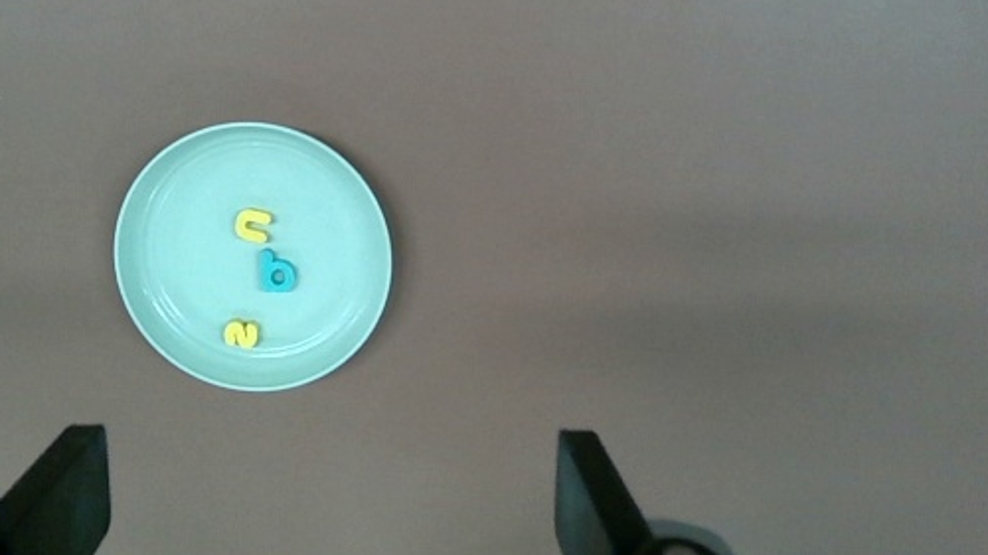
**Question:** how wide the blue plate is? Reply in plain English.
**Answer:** Something like 197 mm.

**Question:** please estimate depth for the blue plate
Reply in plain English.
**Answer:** Its depth is about 567 mm.

